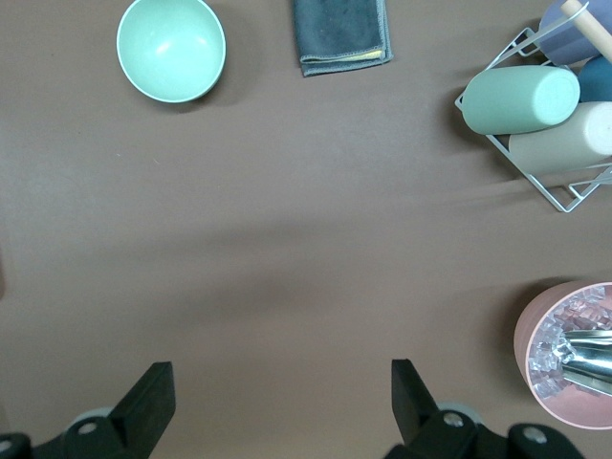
Tell me how far into the scene the point at [507, 175] sits, measured from the camera. Roughly is fine. Tell me briefly. Answer: Roughly 0.53m.
depth of the point at [46, 96]
Roughly is fine. Tell me briefly. Answer: Somewhere near 0.52m.
In this picture, how far from the camera is the point at [32, 36]? Roughly is fine. Tell me briefly. Answer: 0.51m.
